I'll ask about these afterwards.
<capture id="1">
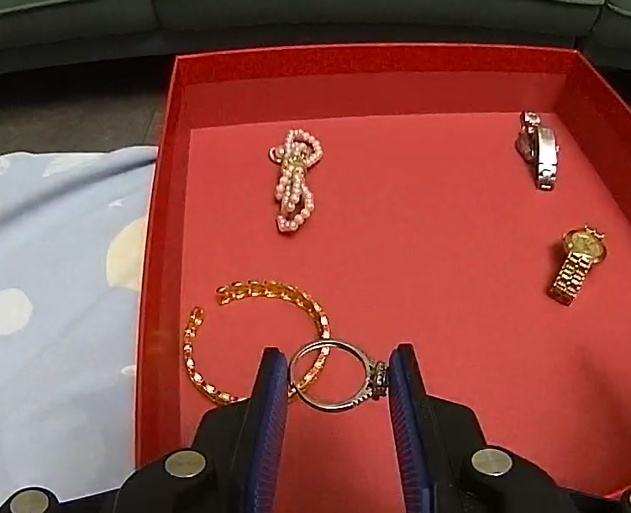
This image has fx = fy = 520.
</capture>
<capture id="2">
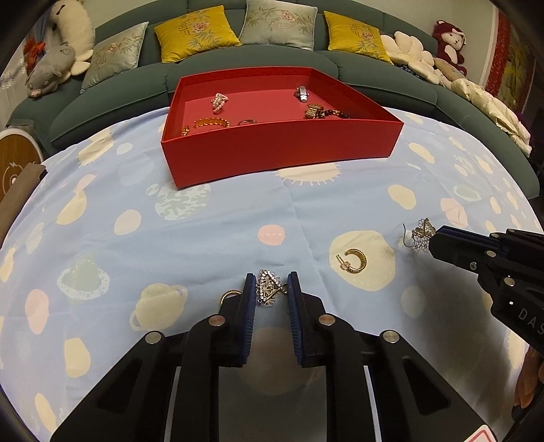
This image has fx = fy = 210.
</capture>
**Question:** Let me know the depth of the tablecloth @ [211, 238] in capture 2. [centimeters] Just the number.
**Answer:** 14.6

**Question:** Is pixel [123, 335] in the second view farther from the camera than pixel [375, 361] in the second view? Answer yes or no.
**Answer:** yes

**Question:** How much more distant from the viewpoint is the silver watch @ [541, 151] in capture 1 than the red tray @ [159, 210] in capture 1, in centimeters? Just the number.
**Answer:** 6.8

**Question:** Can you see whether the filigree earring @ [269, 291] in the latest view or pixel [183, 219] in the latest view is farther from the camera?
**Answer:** pixel [183, 219] in the latest view

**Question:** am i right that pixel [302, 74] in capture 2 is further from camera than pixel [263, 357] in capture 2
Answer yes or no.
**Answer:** yes

